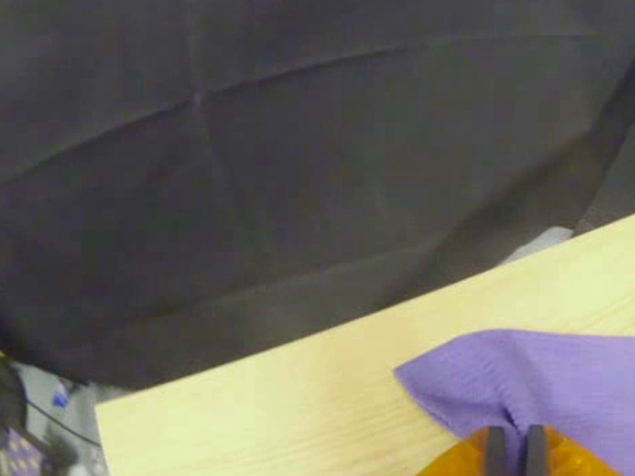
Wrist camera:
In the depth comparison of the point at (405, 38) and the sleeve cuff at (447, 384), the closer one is the sleeve cuff at (447, 384).
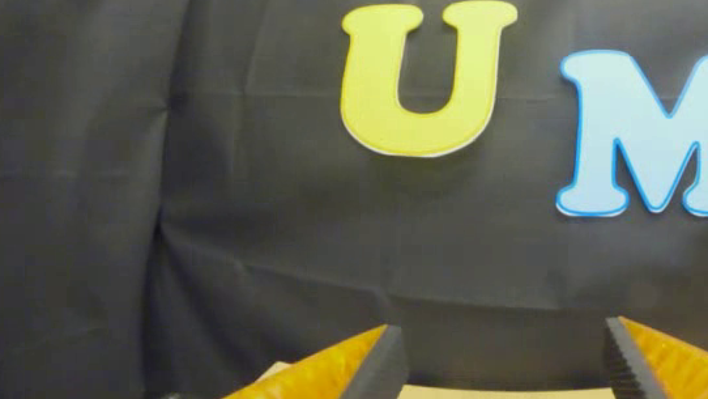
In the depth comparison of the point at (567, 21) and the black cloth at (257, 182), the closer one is the point at (567, 21).
